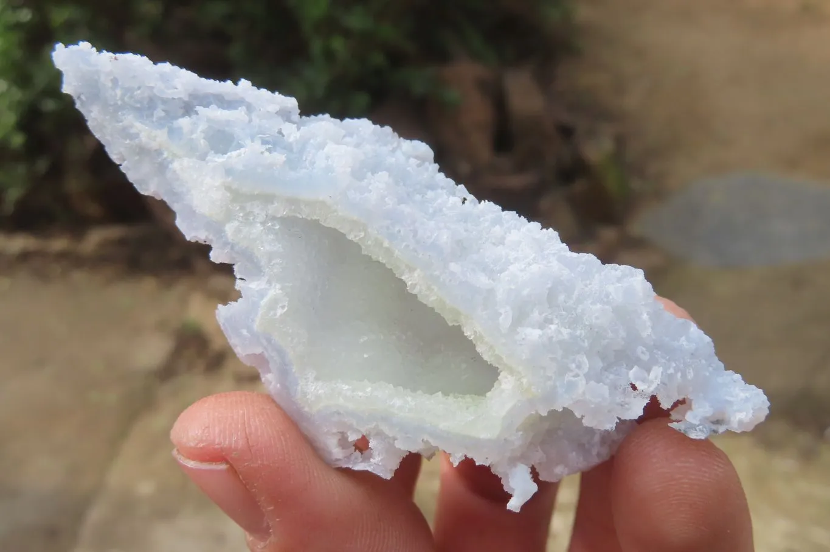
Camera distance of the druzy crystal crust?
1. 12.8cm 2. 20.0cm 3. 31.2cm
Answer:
1
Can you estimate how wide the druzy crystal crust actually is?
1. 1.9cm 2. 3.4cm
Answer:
2
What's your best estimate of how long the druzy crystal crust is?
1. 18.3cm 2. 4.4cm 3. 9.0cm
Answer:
3
